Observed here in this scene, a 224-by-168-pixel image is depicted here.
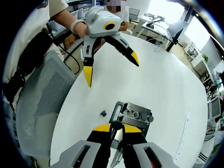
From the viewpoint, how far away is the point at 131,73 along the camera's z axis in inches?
11.61

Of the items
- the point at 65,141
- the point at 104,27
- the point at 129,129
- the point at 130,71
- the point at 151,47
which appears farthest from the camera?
the point at 151,47

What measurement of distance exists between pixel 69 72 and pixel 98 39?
6.51 inches

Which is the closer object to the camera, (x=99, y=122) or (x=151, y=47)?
(x=99, y=122)

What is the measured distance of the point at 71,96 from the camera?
232 mm

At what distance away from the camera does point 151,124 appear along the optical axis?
0.217m

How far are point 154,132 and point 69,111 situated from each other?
31.0 centimetres

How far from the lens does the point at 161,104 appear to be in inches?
9.89

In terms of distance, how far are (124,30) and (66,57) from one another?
1138 millimetres

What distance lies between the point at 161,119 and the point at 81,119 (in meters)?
0.286

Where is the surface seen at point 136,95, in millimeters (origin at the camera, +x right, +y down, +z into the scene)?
(76, 24, 258)

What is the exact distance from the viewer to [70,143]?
0.535ft

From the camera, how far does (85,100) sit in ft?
0.767

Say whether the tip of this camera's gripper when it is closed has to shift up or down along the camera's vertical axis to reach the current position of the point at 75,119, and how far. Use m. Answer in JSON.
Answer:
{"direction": "down", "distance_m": 0.041}

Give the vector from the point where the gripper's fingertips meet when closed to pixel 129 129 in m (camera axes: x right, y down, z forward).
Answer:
(0.016, -0.006, -0.035)

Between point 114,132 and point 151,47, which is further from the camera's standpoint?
point 151,47

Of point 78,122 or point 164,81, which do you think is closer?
point 78,122

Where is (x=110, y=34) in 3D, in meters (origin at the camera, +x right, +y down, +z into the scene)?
(-0.014, -0.145, 0.159)

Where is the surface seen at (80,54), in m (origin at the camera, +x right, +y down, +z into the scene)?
(-0.723, -0.690, 1.286)

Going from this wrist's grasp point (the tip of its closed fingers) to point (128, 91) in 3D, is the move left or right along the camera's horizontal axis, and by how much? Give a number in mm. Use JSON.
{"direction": "right", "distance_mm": 45}

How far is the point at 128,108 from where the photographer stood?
194 mm

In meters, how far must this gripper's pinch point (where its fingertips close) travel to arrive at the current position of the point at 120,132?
0.082

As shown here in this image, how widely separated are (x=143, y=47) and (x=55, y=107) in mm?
565

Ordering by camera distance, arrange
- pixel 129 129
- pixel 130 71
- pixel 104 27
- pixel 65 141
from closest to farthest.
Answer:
1. pixel 129 129
2. pixel 104 27
3. pixel 65 141
4. pixel 130 71

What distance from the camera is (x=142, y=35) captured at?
1880 millimetres

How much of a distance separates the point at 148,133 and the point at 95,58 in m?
0.374

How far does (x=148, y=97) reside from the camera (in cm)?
25.8
